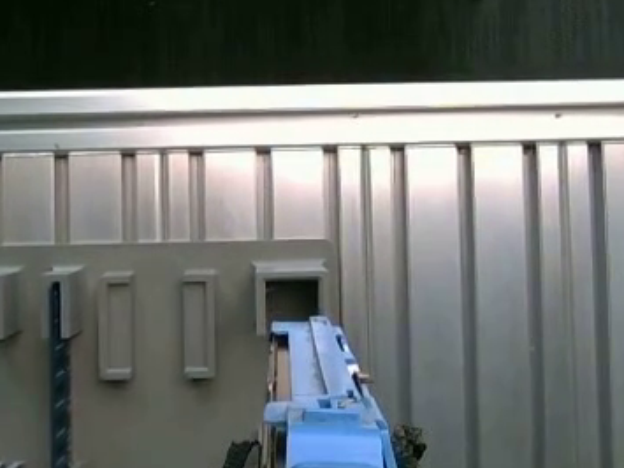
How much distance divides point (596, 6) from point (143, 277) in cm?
107.1

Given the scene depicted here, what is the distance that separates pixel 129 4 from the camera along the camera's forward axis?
114.3 cm

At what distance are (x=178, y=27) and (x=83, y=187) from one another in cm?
82.2

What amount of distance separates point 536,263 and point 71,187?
0.277m

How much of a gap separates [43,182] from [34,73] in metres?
0.846

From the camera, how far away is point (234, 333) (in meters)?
0.397

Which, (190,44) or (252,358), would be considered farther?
(190,44)

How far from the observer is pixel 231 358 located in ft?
1.304

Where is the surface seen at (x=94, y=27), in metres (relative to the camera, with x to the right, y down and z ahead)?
(-0.371, -0.351, 1.142)

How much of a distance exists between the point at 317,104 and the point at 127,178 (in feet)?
0.390

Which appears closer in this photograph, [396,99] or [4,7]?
[396,99]

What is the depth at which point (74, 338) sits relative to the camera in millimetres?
391

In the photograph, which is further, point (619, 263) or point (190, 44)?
point (190, 44)

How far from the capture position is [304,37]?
3.798ft

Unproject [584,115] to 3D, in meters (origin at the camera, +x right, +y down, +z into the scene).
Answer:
(0.162, -0.071, 0.416)

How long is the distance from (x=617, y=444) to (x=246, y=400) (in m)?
0.220

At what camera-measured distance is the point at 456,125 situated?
0.412 m

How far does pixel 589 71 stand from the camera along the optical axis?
1.192 meters

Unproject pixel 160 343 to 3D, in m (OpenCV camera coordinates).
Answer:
(-0.085, 0.061, 0.393)

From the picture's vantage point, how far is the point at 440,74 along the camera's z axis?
1.175m

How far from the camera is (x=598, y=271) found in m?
0.422
